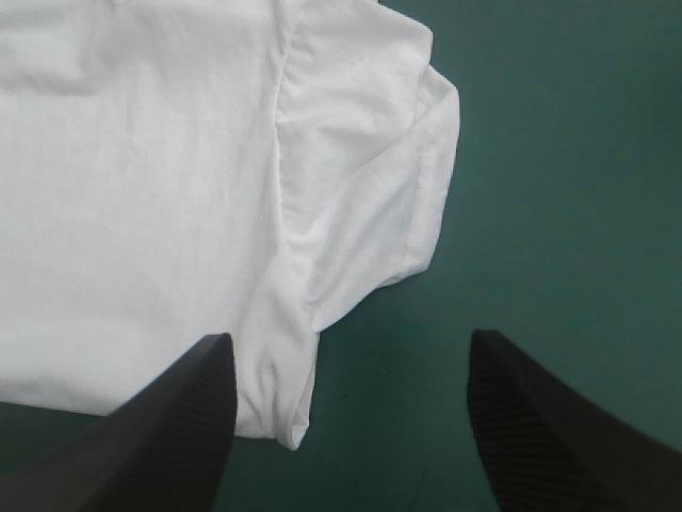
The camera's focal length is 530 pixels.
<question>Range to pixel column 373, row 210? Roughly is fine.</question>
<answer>About 286 millimeters from the camera.</answer>
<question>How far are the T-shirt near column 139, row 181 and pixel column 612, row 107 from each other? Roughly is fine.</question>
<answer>Roughly 284 millimeters.</answer>
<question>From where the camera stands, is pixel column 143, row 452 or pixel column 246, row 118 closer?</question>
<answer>Pixel column 143, row 452 sits closer.</answer>
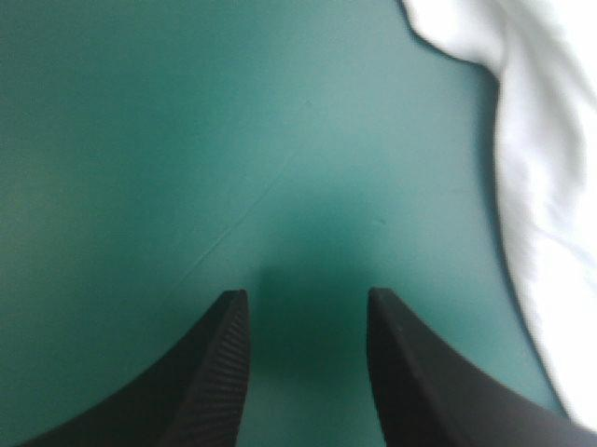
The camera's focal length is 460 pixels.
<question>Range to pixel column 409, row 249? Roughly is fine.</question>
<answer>About 140 millimeters from the camera.</answer>
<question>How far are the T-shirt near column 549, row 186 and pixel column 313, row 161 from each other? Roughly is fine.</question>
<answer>Roughly 67 millimeters.</answer>
